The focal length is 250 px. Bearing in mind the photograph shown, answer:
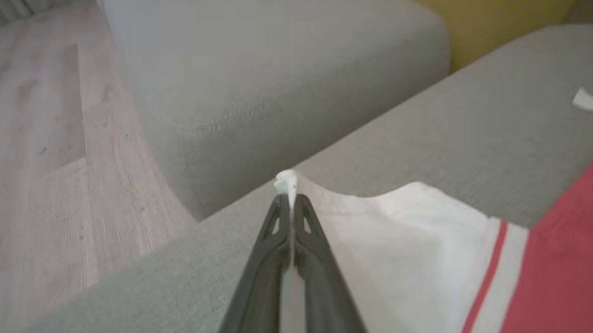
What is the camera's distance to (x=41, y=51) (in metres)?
1.438

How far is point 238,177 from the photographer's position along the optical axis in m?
0.350

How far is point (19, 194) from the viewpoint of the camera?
694mm

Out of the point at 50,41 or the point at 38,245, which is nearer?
the point at 38,245

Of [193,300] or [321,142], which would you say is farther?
[321,142]

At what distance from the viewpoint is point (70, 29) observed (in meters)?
1.648

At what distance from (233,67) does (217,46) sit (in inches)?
2.58

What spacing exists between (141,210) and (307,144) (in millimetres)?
521

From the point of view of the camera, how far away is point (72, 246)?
1.892 ft

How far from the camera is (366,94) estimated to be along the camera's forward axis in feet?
1.325

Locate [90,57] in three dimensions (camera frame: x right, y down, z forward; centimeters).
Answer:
(-109.8, -58.4, 128.7)

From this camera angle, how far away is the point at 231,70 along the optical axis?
1.156 feet

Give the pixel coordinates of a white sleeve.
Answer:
(395, 232)

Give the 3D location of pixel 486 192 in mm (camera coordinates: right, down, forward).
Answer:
(127, 18, 164)

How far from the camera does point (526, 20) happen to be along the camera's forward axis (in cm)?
45.2

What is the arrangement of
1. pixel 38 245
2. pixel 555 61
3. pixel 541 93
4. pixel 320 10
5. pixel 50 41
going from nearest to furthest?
pixel 541 93 < pixel 555 61 < pixel 320 10 < pixel 38 245 < pixel 50 41

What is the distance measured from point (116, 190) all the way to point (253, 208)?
68.8 centimetres

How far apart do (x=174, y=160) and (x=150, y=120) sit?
76mm
